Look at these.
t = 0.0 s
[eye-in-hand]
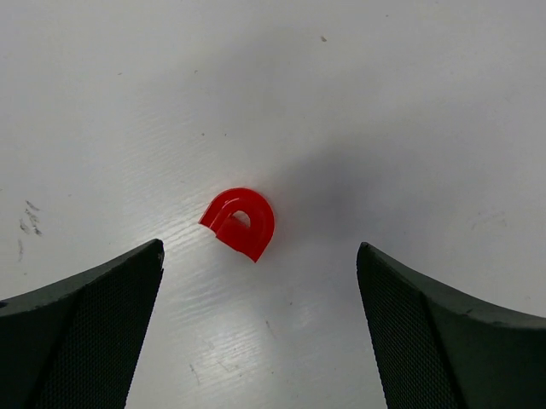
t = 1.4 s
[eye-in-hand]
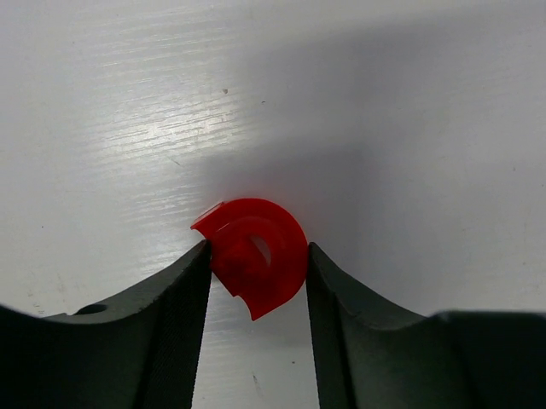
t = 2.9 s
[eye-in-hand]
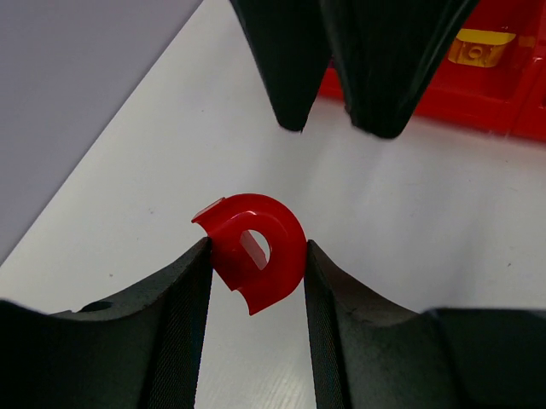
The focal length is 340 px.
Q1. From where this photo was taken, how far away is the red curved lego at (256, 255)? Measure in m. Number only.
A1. 0.142

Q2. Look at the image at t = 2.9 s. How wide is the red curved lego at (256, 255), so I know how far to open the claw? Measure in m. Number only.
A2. 0.040

